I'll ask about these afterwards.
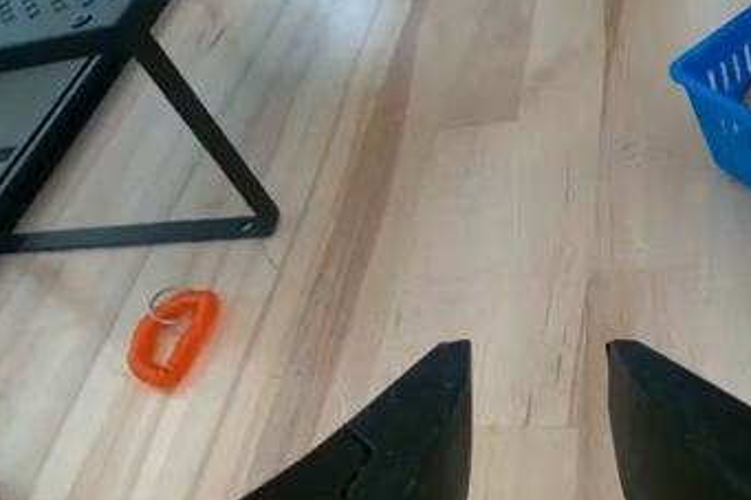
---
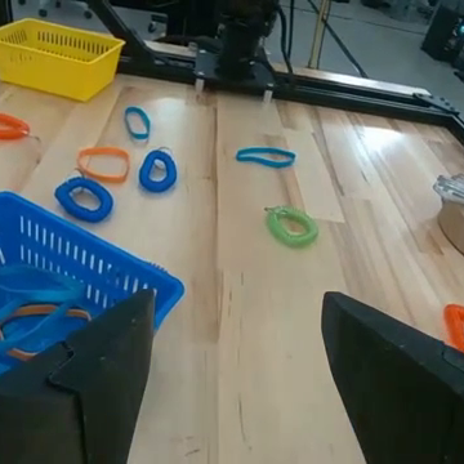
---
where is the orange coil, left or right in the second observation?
right

